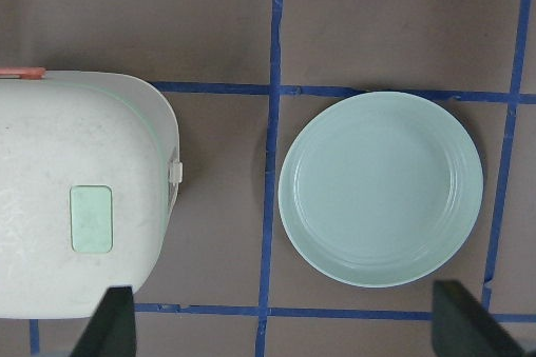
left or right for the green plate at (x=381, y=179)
Right

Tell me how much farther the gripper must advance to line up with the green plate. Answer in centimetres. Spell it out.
Thirty-three centimetres

